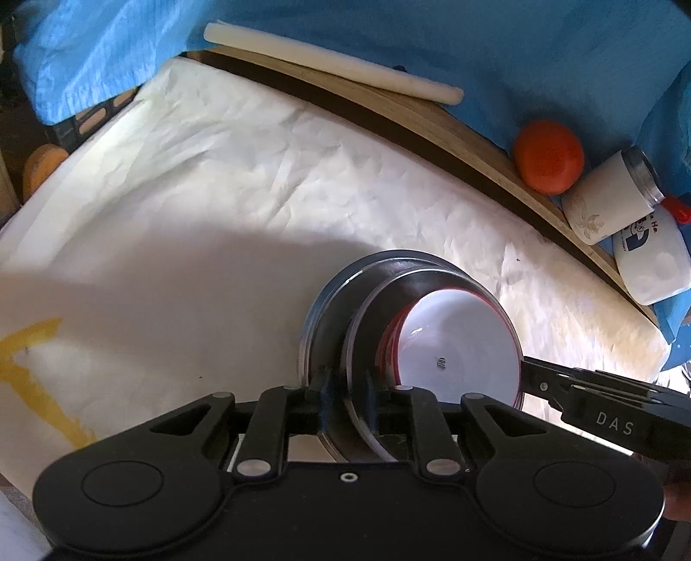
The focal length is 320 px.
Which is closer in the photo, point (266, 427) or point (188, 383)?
point (266, 427)

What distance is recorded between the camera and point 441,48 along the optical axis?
0.223m

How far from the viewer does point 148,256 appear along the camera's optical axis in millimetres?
186

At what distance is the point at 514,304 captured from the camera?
0.936 ft

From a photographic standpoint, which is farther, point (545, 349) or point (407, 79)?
point (545, 349)

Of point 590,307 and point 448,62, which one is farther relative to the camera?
point 590,307

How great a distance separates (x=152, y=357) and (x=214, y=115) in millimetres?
220

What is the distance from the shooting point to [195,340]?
0.598 ft

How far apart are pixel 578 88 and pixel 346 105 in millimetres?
216

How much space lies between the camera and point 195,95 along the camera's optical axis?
0.239m

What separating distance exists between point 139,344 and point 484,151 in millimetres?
309

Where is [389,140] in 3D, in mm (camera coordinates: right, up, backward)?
(35, 148, -285)

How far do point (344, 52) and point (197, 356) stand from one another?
278mm

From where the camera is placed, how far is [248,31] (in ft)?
0.623

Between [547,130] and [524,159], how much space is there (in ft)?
0.119

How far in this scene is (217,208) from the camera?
0.716 ft

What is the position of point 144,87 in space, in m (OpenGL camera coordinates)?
(-0.204, 0.202, -0.218)

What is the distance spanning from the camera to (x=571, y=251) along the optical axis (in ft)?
1.022

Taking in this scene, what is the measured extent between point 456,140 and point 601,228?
167 millimetres

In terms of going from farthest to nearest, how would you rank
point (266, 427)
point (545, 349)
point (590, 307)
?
1. point (590, 307)
2. point (545, 349)
3. point (266, 427)

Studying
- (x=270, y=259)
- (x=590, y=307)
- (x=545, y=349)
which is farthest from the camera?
(x=590, y=307)

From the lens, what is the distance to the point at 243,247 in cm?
21.6

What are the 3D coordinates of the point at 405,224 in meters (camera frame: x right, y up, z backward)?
(0.045, 0.060, -0.273)
